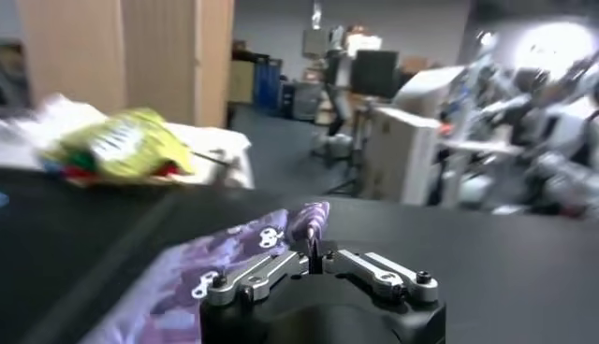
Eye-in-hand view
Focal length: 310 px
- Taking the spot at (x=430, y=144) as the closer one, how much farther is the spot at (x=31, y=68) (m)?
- Around 0.39 m.
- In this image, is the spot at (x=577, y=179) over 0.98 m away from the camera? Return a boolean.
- True
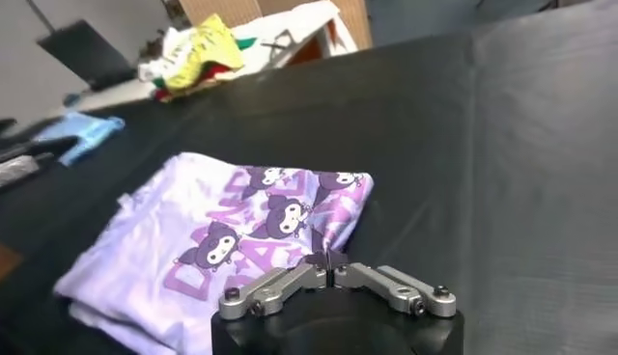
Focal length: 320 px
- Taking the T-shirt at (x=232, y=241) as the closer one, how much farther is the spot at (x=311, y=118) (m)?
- Around 0.18 m.
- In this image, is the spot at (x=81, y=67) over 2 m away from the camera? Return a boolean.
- False
